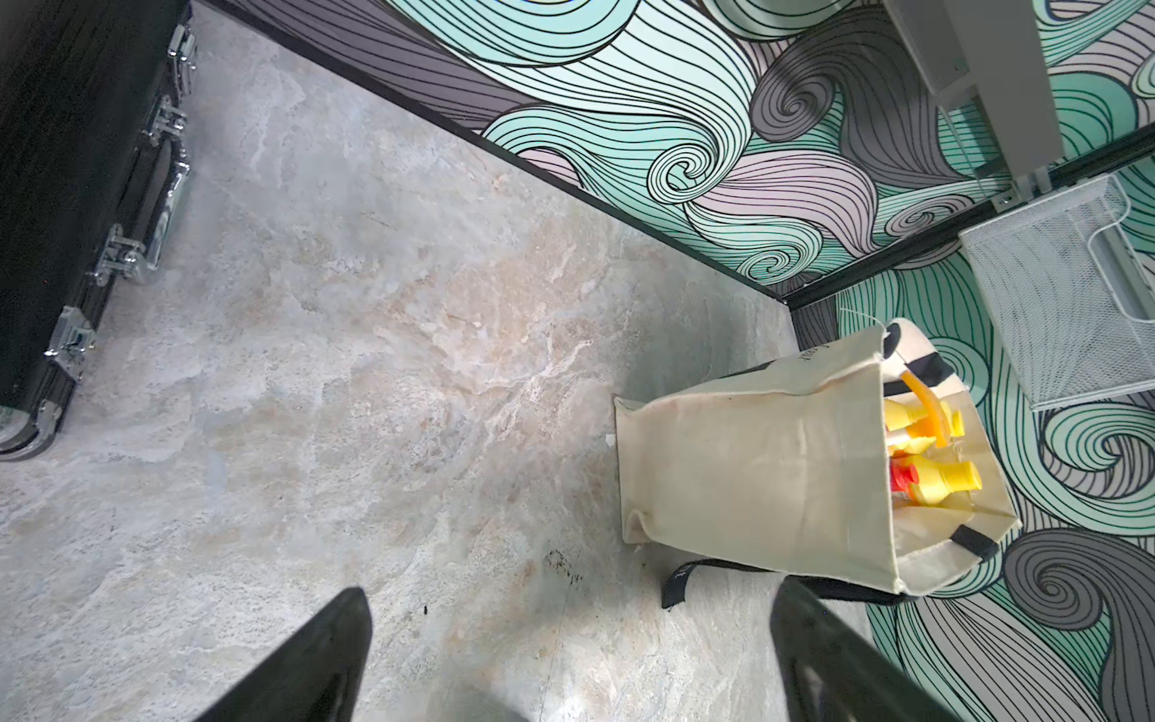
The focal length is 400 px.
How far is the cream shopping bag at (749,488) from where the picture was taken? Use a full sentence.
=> In this image, the depth of the cream shopping bag at (749,488) is roughly 13 inches.
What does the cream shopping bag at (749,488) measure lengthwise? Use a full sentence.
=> The length of the cream shopping bag at (749,488) is about 17 inches.
